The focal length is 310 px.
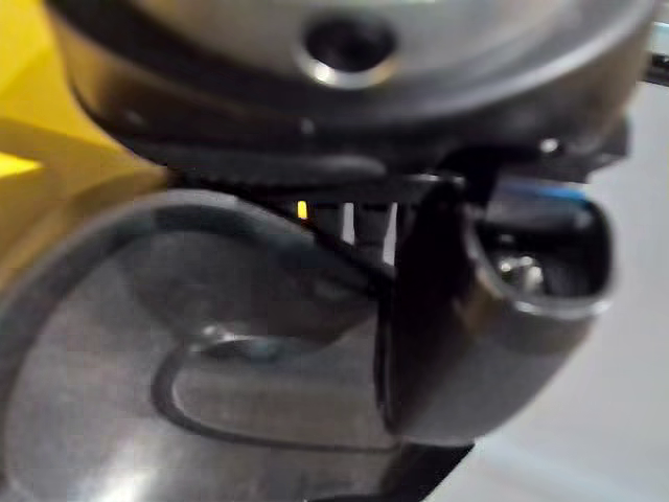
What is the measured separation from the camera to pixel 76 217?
74 mm

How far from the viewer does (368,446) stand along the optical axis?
0.137 m

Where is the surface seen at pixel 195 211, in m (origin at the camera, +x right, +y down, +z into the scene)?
(-0.037, -0.014, 0.076)

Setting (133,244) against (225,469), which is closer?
(133,244)

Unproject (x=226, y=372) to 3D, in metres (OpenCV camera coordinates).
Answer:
(-0.045, 0.038, 0.113)

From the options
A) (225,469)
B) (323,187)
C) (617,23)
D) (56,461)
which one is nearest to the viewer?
(617,23)

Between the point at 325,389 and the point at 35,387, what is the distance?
8.8cm

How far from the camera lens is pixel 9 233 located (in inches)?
5.34

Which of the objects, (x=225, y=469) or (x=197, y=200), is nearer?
(x=197, y=200)

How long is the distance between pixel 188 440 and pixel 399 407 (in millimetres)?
88

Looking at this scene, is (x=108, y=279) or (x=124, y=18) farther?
(x=108, y=279)

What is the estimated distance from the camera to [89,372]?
0.301ft

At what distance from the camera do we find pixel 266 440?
12.6cm

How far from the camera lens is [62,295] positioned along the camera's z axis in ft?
0.258

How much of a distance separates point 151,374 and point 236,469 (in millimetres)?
53

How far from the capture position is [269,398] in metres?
0.121

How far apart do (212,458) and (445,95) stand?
0.140 m

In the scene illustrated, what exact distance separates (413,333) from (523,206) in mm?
31

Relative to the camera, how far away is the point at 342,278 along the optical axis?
0.094m

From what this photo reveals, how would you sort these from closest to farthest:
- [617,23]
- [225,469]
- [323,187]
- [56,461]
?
1. [617,23]
2. [323,187]
3. [56,461]
4. [225,469]

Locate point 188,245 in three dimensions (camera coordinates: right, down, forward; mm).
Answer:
(-44, -6, 85)

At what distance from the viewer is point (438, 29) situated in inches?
1.58

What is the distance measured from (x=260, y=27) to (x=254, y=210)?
0.142ft
